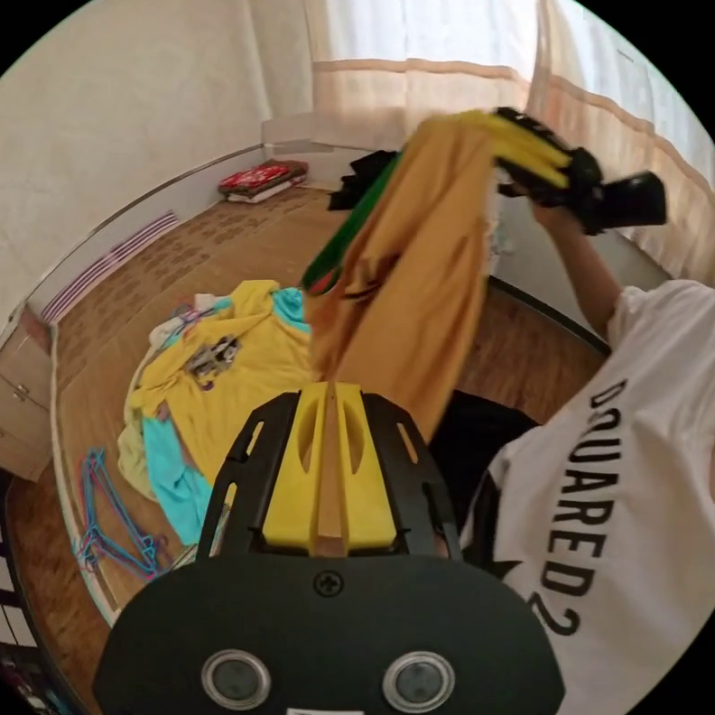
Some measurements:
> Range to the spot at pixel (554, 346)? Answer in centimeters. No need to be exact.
About 136 centimeters from the camera.
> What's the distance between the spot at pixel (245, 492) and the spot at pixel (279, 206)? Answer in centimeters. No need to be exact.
About 186 centimeters, straight-line.
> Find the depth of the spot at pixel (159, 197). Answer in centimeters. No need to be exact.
About 127 centimeters.
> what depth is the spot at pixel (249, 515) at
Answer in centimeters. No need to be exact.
6 centimeters or so.
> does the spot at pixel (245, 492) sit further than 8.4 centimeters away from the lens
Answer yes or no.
No
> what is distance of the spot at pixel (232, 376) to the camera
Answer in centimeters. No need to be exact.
65 centimeters.
